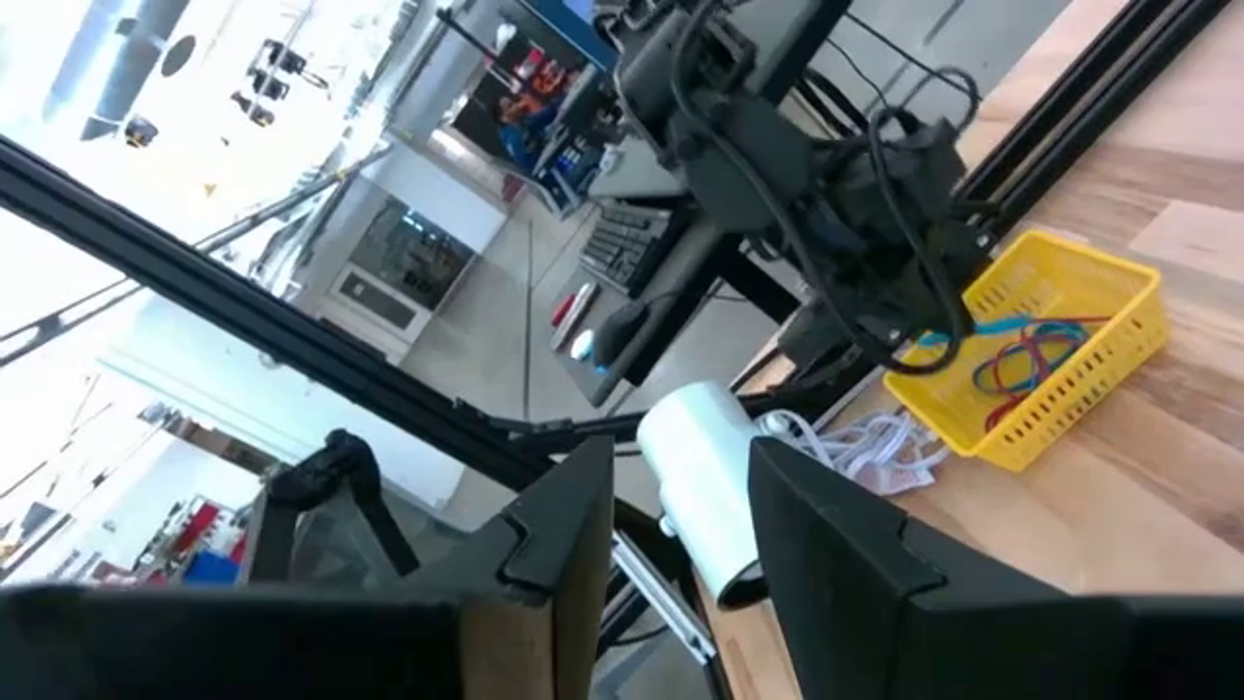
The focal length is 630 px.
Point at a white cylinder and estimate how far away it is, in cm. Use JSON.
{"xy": [696, 430], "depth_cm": 48.5}
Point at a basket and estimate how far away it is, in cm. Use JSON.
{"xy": [1052, 279], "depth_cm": 46.3}
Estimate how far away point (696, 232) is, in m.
0.969
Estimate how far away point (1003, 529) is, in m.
0.411
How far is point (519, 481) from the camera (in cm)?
58.0
